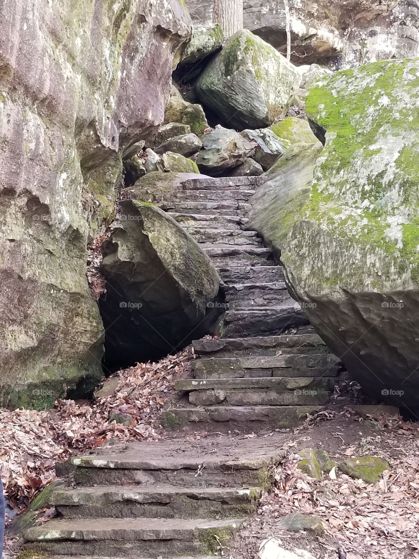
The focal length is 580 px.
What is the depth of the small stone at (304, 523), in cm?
383.4
